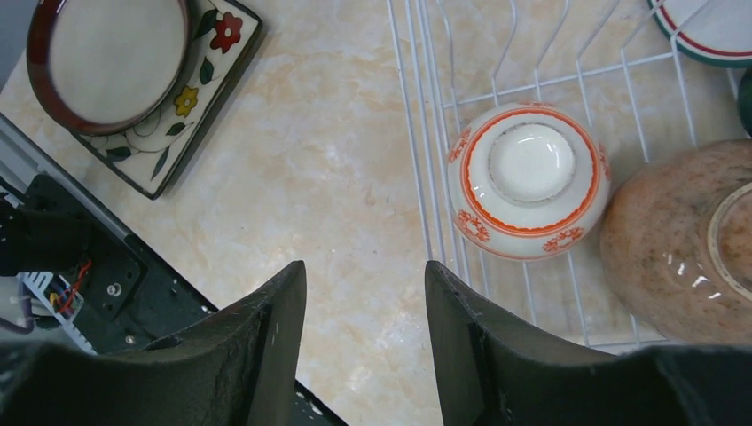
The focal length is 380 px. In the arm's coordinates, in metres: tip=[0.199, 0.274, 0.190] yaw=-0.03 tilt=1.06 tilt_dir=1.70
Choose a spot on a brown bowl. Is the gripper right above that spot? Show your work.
Brown bowl: at (674, 240)
Where the gripper would land: (429, 274)
Offset right in the image ≈ 0.143 m
Offset up in the image ≈ 0.016 m
Image right, in the arm's axes = (cos(yaw), sin(yaw)) = (cos(-0.03), sin(-0.03)) = (1.000, -0.030)
Image up, in the arm's axes = (-sin(yaw), cos(yaw)) = (0.030, 1.000)
Move = offset right × image right + offset up × image up = 0.143 × (1.000, -0.030) + 0.016 × (0.030, 1.000) = (0.143, 0.012) m
New position = tip + move = (0.199, 0.274) + (0.143, 0.012) = (0.342, 0.286) m
Length of the move = √(0.143² + 0.012²) = 0.144 m
Lined up (within 0.02 m)? 0.144 ≥ 0.02, so no
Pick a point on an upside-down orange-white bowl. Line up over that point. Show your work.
Upside-down orange-white bowl: at (529, 182)
Where the gripper would land: (429, 274)
Offset right in the image ≈ 0.071 m
Offset up in the image ≈ 0.051 m
Image right, in the arm's axes = (cos(yaw), sin(yaw)) = (cos(-0.03), sin(-0.03)) = (1.000, -0.030)
Image up, in the arm's axes = (-sin(yaw), cos(yaw)) = (0.030, 1.000)
Move = offset right × image right + offset up × image up = 0.071 × (1.000, -0.030) + 0.051 × (0.030, 1.000) = (0.073, 0.049) m
New position = tip + move = (0.199, 0.274) + (0.073, 0.049) = (0.272, 0.323) m
Length of the move = √(0.073² + 0.049²) = 0.088 m
Already lined up (within 0.02 m)? 0.088 ≥ 0.02, so no
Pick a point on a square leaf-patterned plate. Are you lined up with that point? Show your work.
Square leaf-patterned plate: at (191, 102)
Where the gripper would land: (429, 274)
Offset right in the image ≈ -0.235 m
Offset up in the image ≈ 0.173 m
Image right, in the arm's axes = (cos(yaw), sin(yaw)) = (cos(-0.03), sin(-0.03)) = (1.000, -0.030)
Image up, in the arm's axes = (-sin(yaw), cos(yaw)) = (0.030, 1.000)
Move = offset right × image right + offset up × image up = -0.235 × (1.000, -0.030) + 0.173 × (0.030, 1.000) = (-0.230, 0.180) m
New position = tip + move = (0.199, 0.274) + (-0.230, 0.180) = (-0.031, 0.454) m
Length of the move = √((-0.230)² + 0.180²) = 0.292 m
Lined up (within 0.02 m)? 0.292 ≥ 0.02, so no
